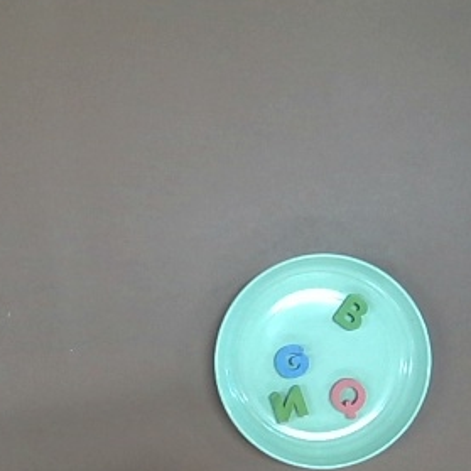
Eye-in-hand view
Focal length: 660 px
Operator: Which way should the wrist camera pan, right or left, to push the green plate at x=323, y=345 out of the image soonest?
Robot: Left
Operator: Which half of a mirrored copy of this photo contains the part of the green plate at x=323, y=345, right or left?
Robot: Left
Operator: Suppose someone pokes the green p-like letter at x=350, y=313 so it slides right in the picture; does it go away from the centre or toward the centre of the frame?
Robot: Away from the centre
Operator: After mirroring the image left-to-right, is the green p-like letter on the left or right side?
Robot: Left
